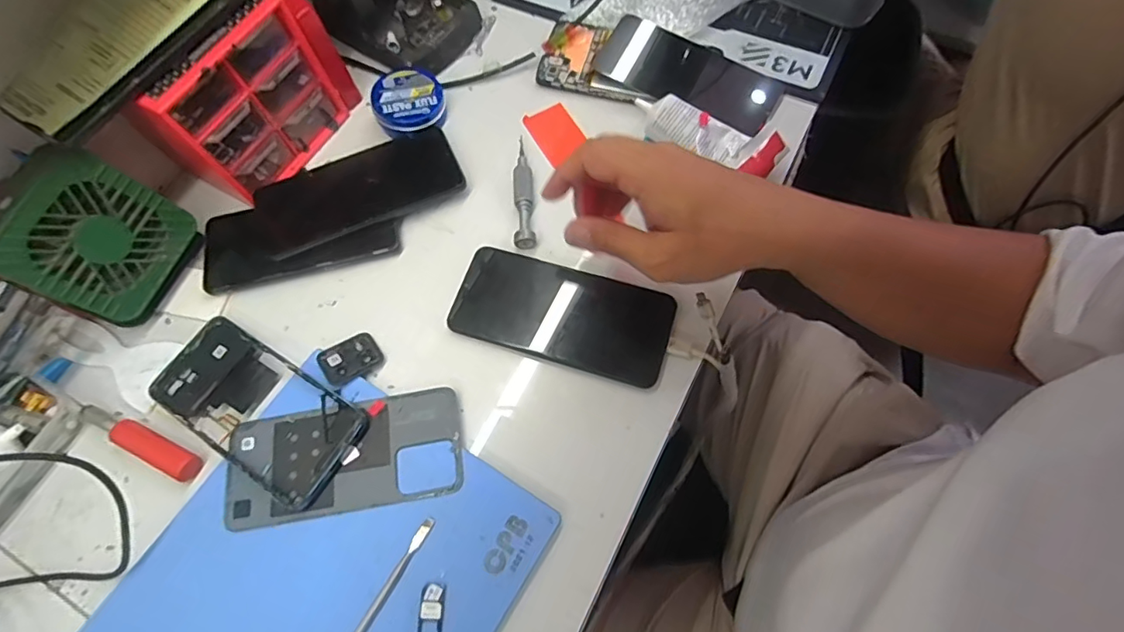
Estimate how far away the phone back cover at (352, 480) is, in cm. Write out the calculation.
Opposite edges: (225, 482), (463, 441)
Real size across the view ≈ 16.6 cm
Apparent size = sqrt((463 - 225)^2 + (482 - 441)^2) = 242 px
Focal length ≈ 530 px
Depth = focal length * real size / apparent size = 530 * 16.6 / 242 = 36.4 cm
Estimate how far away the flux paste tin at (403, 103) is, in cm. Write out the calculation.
Opposite edges: (370, 103), (446, 103)
Real size across the view ≈ 6.8 cm
Apparent size = 446 - 370 = 76 px
Depth = focal length * real size / apparent size = 530 * 6.8 / 76 = 47.4 cm
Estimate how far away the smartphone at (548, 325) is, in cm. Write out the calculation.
Opposite edges: (459, 287), (668, 346)
Real size across the view ≈ 16.3 cm
Apparent size = sqrt((668 - 459)^2 + (346 - 287)^2) = 217 px
Depth = focal length * real size / apparent size = 530 * 16.3 / 217 = 39.8 cm
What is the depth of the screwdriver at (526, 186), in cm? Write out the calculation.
Opposite edges: (522, 137), (523, 250)
Real size across the view ≈ 9.4 cm
Apparent size = sqrt((523 - 522)^2 + (250 - 137)^2) = 113 px
Depth = focal length * real size / apparent size = 530 * 9.4 / 113 = 44.1 cm
